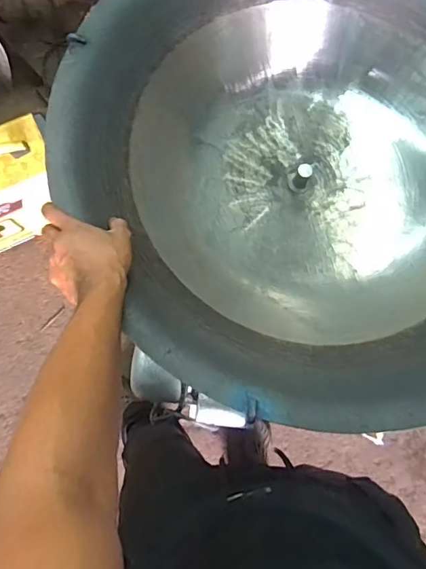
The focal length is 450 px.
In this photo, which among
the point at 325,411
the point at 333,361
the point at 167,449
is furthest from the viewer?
the point at 167,449

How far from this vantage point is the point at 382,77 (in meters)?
0.77

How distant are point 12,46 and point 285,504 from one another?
163.7 centimetres

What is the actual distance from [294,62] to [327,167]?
0.682ft

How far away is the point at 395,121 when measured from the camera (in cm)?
78.3

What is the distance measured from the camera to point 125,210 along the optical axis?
636mm

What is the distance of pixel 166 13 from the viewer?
25.76 inches

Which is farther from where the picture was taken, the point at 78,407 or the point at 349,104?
the point at 349,104

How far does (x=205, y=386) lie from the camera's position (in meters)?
0.53

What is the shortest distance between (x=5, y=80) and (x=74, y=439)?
1.25 metres

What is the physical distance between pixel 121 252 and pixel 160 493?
0.32 m

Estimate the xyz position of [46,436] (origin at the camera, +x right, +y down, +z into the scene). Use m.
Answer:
(-0.104, 0.092, 0.304)

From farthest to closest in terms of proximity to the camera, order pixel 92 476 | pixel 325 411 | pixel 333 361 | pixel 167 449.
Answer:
1. pixel 167 449
2. pixel 333 361
3. pixel 325 411
4. pixel 92 476

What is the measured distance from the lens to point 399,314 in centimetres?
66.7

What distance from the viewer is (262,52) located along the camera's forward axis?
751 mm

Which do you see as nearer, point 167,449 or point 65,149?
point 65,149

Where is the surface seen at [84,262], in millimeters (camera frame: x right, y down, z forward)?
(-144, -29, 509)

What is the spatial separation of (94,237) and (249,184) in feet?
1.22

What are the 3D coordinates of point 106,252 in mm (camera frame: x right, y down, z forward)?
(-121, -41, 510)

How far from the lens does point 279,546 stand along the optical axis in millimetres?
372

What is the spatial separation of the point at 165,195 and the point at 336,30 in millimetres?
441

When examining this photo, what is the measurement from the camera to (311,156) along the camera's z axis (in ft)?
2.68

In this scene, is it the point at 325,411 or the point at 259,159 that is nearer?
the point at 325,411
